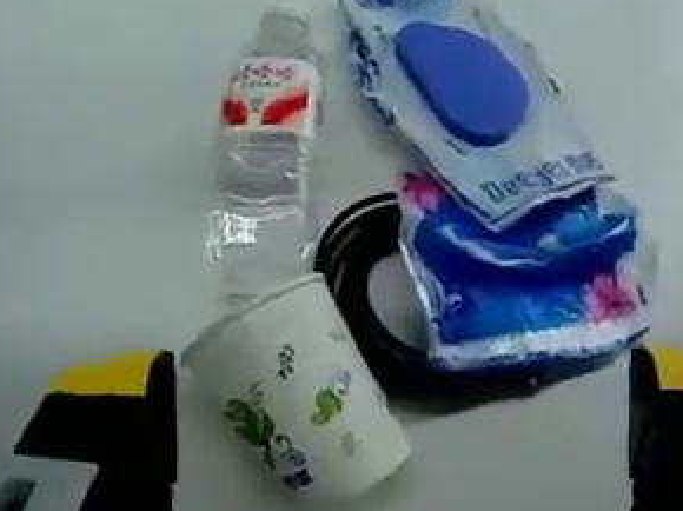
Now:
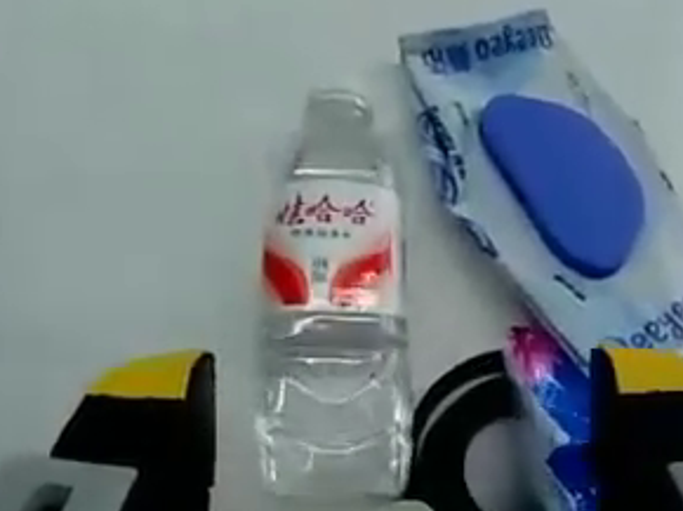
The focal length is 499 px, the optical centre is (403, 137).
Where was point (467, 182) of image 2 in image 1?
[380, 78]
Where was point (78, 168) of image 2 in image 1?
[92, 80]
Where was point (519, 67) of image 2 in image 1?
[433, 5]
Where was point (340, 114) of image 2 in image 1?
[283, 25]
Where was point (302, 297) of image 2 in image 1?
[243, 120]
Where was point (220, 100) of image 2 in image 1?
[202, 31]
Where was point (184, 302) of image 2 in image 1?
[166, 162]
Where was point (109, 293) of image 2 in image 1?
[110, 159]
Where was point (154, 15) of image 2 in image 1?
out of view
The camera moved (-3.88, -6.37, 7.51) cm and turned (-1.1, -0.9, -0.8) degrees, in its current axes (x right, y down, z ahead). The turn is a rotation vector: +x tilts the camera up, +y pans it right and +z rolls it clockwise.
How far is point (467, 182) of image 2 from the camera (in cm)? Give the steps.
Match in image 1: (380, 78)
Lens distortion: small
Corrected for the turn = (380, 78) rotated by (1.1, 0.9, 0.8) degrees = (389, 68)
Shift in y = 68 - 182 = -114 px
Pixels from centre = 68 - 137 = -69 px
Depth = (focal length * move down - pixels from centre * move ahead) / shift = (499 * (-6.37) - (-69) * 7.51) / (-114) = (-3178.63 - (-518.19)) / (-114) = -2660.44 / (-114) = 23.3 cm
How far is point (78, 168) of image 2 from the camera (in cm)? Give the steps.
Match in image 1: (92, 80)
Lens distortion: too large to triangulate
Depth by eye ≈ 21.9 cm
